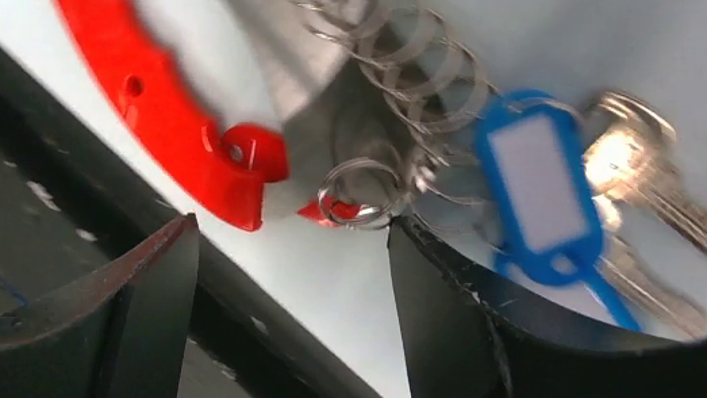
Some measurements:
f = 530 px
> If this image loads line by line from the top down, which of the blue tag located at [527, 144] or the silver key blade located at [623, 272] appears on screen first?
the blue tag
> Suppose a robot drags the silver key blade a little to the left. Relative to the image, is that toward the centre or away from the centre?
toward the centre
